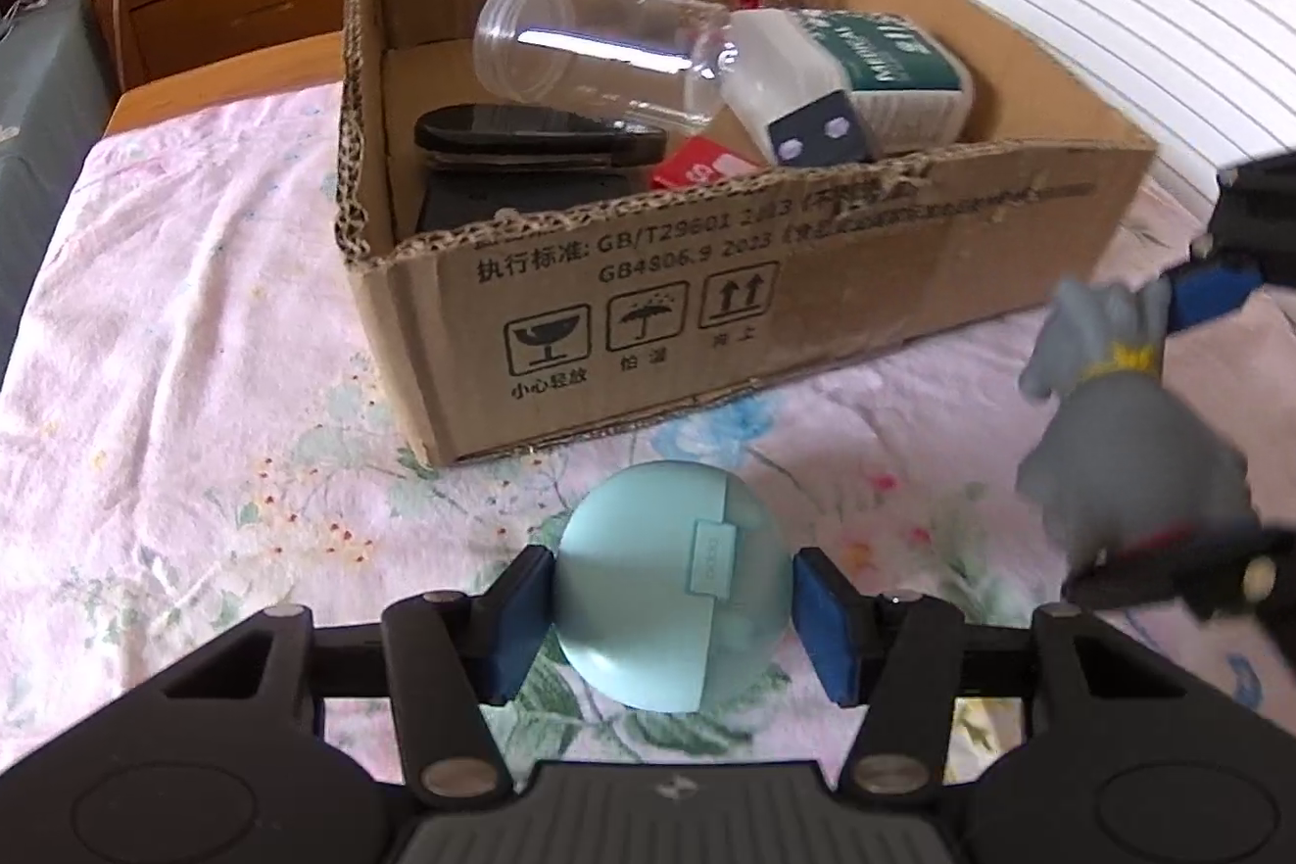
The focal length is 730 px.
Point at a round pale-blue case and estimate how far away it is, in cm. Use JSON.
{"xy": [664, 594], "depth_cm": 14.0}
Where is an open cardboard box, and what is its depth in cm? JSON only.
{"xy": [782, 280], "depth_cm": 18.0}
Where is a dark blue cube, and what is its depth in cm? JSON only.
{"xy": [816, 128], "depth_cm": 20.2}
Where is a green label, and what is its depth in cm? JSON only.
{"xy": [870, 65], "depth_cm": 23.9}
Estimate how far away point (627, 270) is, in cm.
15.7
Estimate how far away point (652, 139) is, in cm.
23.8
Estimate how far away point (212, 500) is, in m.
0.176
